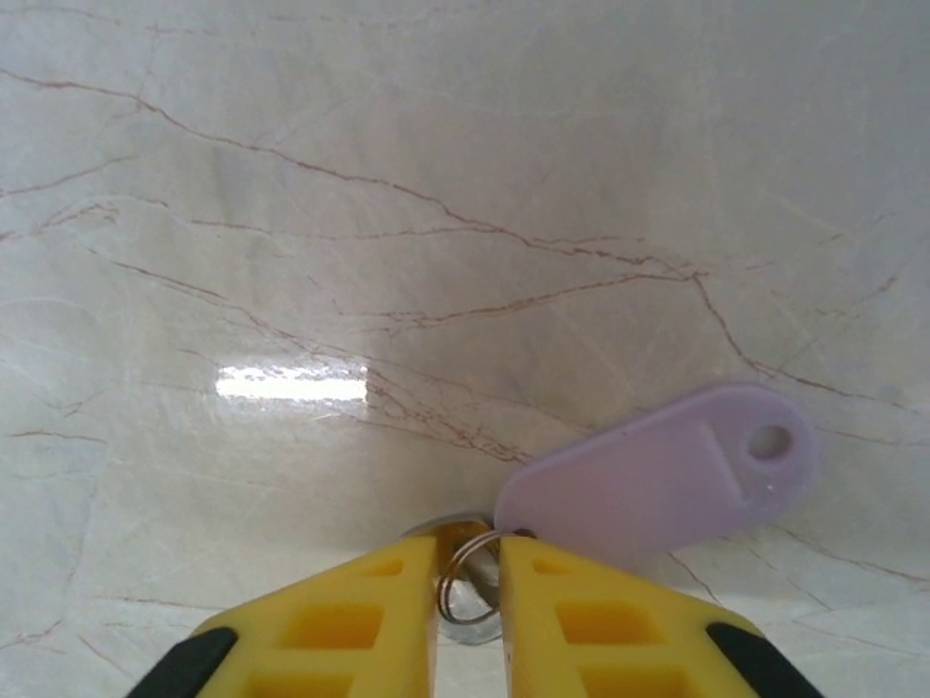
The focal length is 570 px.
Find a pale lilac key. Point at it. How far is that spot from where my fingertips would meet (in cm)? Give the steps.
Where the fingertips would meet: at (467, 566), depth ≈ 9.3 cm
Pale lilac key: at (718, 461), depth ≈ 8.4 cm
Ahead = object depth - fingertip depth = 8.4 - 9.3 = -0.9 cm
Right of the fingertips ≈ 3.7 cm
Down from the fingertips ≈ -1.9 cm
Distance = sqrt(ahead^2 + right^2 + down^2) = sqrt((-0.9)^2 + 3.7^2 + (-1.9)^2) = 4.3 cm
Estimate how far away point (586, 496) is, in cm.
8.9
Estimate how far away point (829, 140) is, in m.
0.066
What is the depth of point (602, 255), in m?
0.075
